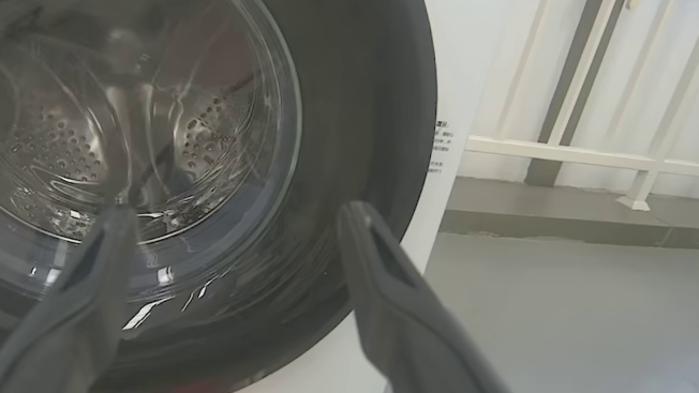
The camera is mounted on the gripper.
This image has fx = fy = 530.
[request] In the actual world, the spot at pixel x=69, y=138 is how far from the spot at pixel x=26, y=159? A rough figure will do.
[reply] 4 cm
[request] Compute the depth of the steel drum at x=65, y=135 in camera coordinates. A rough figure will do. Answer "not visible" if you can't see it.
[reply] 39 cm
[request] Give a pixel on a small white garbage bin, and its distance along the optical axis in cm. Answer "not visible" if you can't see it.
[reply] not visible
